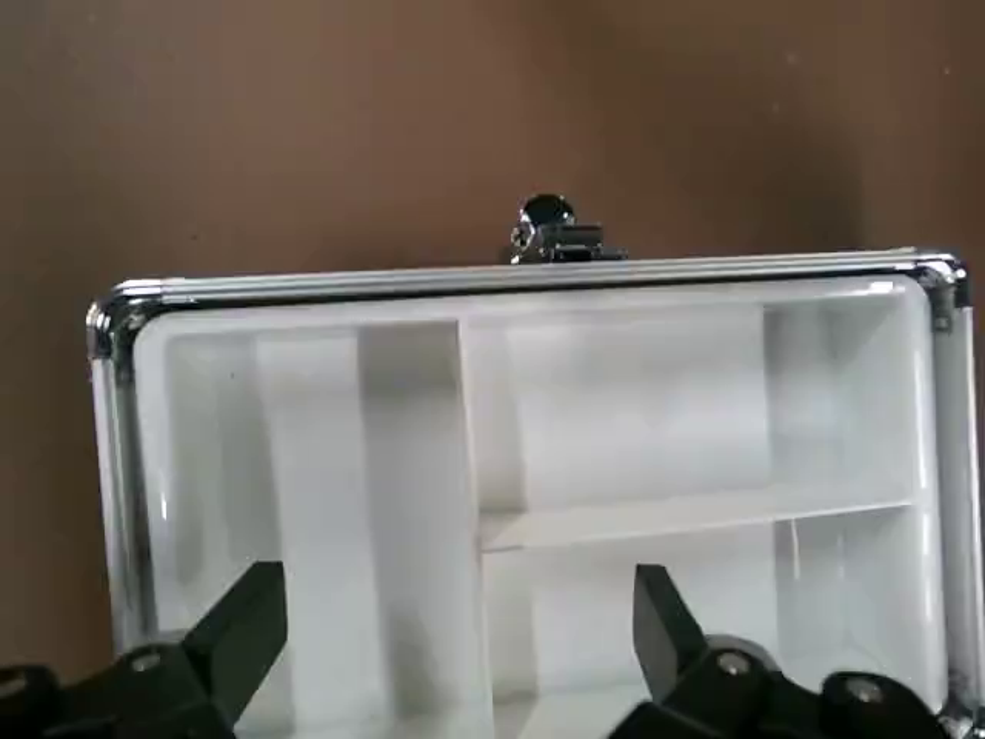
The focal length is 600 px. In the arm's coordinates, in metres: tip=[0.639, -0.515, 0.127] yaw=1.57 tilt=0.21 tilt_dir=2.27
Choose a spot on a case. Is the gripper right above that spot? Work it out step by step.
Case: at (459, 450)
Spot straight below the gripper: (451, 529)
Error right in the image ≈ 0.003 m
Error up in the image ≈ 0.027 m
Image right, in the arm's axes = (cos(yaw), sin(yaw)) = (cos(1.57), sin(1.57)) = (0.001, 1.000)
Image up, in the arm's axes = (-sin(yaw), cos(yaw)) = (-1.000, 0.001)
Move = error right · image right + error up · image up = 0.003 · (0.001, 1.000) + 0.027 · (-1.000, 0.001) = (-0.027, 0.003) m
New position = tip + move = (0.639, -0.515) + (-0.027, 0.003) = (0.612, -0.512) m
Length of the move = √((-0.027)² + 0.003²) = 0.027 m
Lined up (within 0.02 m)? 0.027 ≥ 0.02, so no
